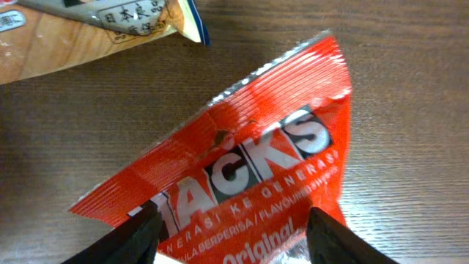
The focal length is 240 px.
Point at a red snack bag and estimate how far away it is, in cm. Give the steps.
Location: (235, 177)
Edges: (197, 116), (279, 247)
Size in the image = √((279 - 197)² + (247 - 116)²) = 155 px
Physical size ≈ 5.4 cm
Depth = focal length × physical size / size in the image = 240 × 5.4 / 155 = 8.4 cm
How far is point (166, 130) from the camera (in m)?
0.130
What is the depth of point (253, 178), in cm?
9.0
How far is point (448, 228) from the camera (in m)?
0.161
